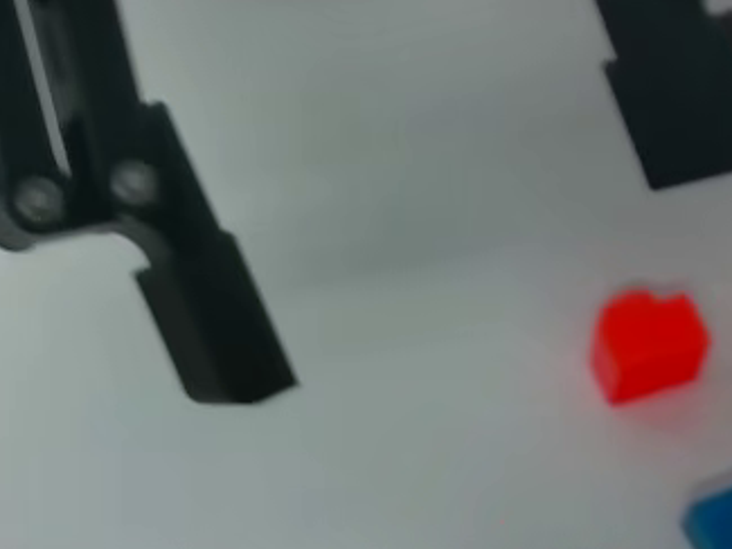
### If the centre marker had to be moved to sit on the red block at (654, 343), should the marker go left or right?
right

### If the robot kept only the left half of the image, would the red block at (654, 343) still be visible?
no

